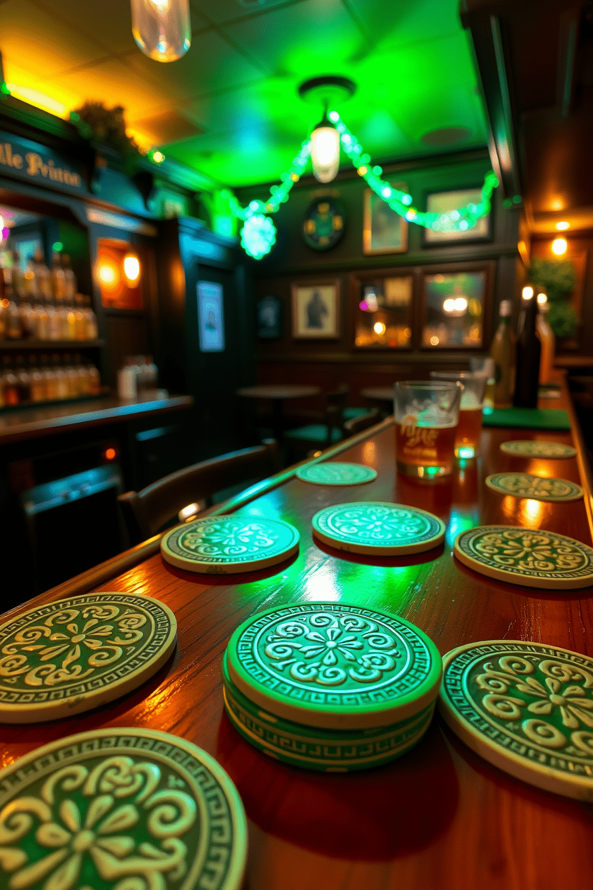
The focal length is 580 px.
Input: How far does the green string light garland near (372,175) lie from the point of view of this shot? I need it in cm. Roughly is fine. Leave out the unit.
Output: 310
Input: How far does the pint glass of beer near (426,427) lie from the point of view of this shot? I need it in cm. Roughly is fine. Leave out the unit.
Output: 83
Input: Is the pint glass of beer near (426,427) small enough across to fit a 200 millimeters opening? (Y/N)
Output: Y.
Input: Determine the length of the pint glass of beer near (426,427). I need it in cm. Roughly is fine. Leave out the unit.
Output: 14
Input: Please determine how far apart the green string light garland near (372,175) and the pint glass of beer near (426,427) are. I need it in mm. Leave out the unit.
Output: 2685
